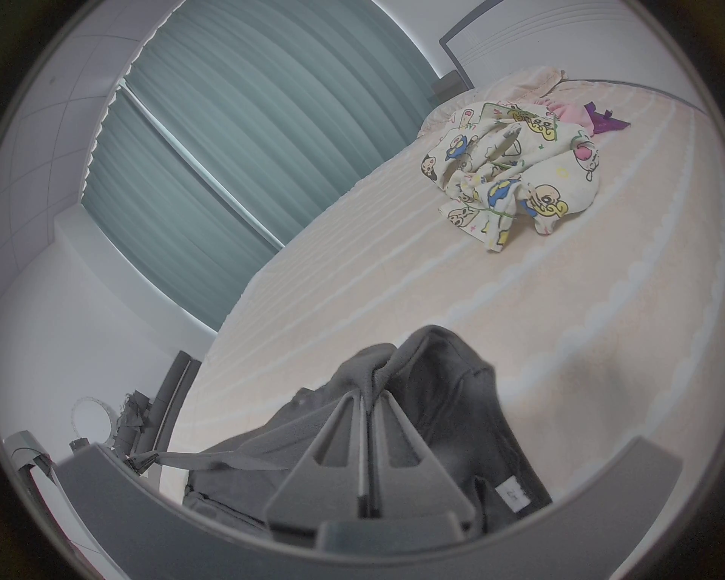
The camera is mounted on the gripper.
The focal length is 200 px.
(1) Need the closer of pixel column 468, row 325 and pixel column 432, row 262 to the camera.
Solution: Pixel column 468, row 325
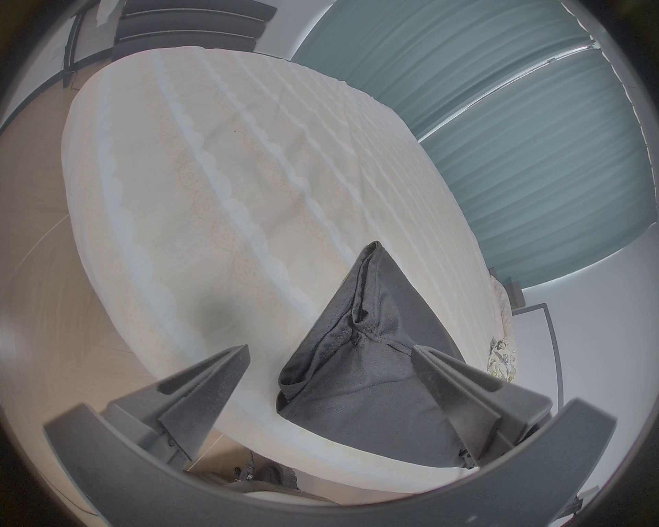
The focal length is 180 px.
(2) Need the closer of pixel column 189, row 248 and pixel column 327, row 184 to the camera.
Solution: Pixel column 189, row 248
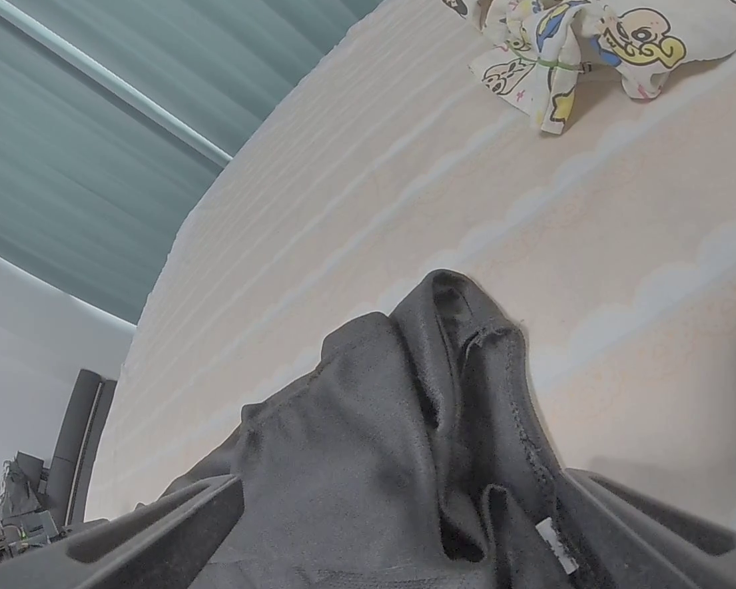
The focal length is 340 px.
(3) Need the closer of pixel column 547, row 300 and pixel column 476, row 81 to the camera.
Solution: Pixel column 547, row 300
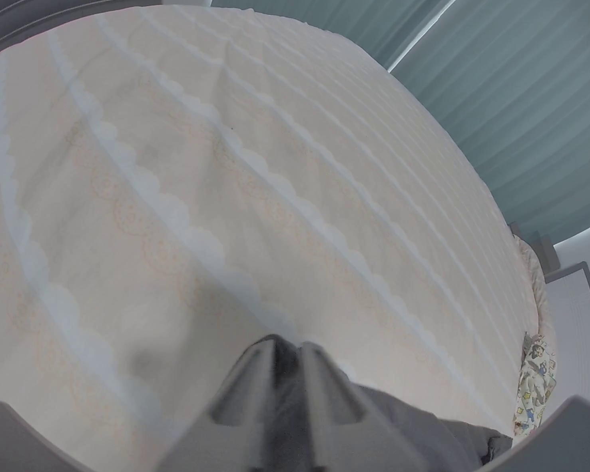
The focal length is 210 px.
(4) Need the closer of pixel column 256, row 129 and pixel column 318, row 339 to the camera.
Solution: Pixel column 318, row 339
